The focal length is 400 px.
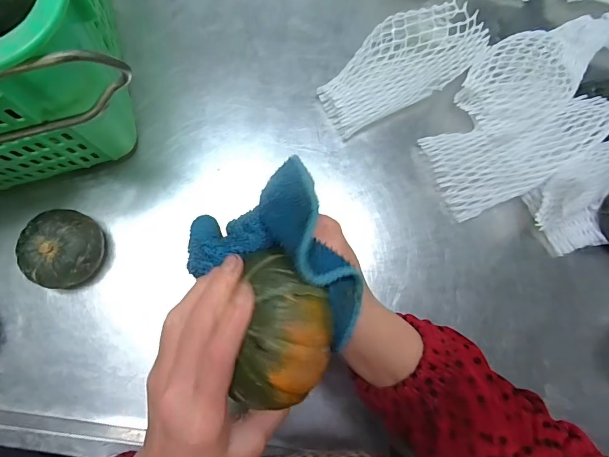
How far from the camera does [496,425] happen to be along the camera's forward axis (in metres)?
0.32

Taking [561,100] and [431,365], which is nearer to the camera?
[431,365]

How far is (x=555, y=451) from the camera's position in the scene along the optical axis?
328 mm

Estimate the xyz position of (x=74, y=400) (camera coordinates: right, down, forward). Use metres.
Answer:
(-0.283, 0.210, 0.482)

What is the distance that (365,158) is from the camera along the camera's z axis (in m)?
0.56

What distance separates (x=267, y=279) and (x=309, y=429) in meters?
0.33

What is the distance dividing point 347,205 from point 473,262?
17.2 centimetres

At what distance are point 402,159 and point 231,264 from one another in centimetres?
37.0

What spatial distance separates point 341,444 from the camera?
495 mm

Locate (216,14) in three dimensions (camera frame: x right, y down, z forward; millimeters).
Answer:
(-134, -323, 572)

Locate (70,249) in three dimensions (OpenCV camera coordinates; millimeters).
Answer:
(-270, 24, 436)

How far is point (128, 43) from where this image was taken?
0.55m

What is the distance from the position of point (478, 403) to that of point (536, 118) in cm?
38.5

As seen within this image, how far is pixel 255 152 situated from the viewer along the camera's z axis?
54.3 cm

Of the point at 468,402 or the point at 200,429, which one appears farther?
the point at 468,402

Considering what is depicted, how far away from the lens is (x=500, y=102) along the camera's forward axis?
53.2 centimetres

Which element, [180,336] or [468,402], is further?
[468,402]

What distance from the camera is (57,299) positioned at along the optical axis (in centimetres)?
48.7

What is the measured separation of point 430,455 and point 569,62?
0.51 meters

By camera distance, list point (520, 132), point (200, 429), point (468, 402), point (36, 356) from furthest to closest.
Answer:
1. point (520, 132)
2. point (36, 356)
3. point (468, 402)
4. point (200, 429)

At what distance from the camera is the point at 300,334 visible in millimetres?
241

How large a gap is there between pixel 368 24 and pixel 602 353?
20.96 inches

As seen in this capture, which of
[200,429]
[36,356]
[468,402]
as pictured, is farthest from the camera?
[36,356]
